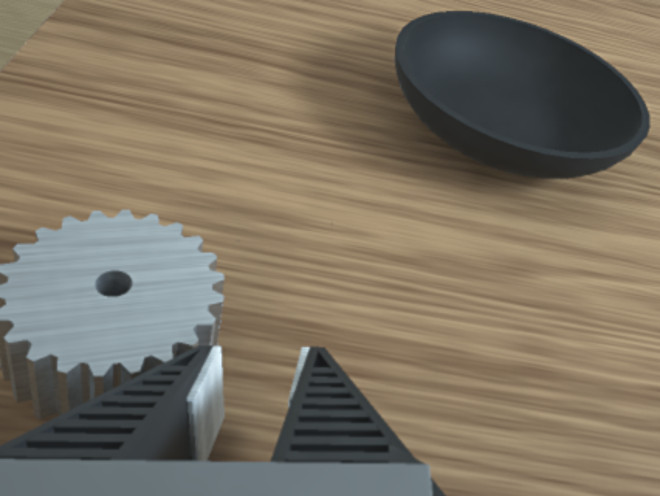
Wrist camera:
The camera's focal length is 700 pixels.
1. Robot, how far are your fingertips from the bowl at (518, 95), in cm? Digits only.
18.2
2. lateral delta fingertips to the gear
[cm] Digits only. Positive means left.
3.2
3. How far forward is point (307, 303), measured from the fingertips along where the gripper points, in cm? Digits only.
4.1
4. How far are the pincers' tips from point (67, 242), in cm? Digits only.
5.4
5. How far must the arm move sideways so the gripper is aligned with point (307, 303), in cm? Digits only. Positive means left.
-0.5
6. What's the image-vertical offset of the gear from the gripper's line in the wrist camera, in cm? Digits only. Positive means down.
-1.3
